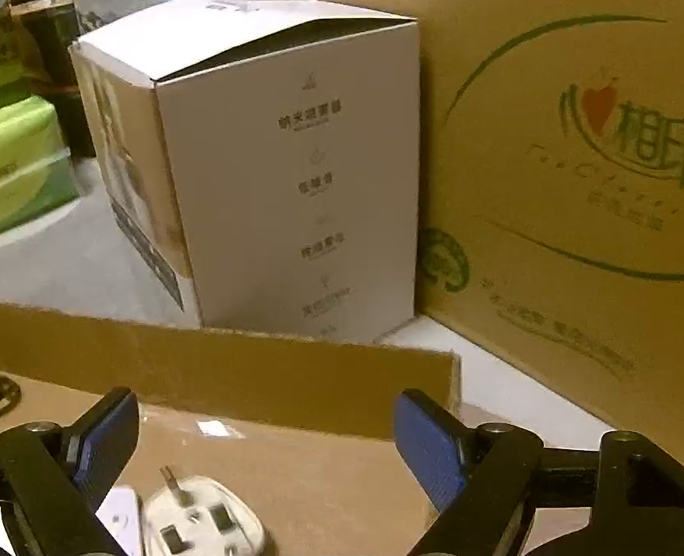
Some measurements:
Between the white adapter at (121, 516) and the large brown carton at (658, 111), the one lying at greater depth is the white adapter.
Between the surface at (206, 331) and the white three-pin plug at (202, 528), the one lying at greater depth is the surface at (206, 331).
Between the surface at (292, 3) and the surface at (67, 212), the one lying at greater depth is the surface at (67, 212).
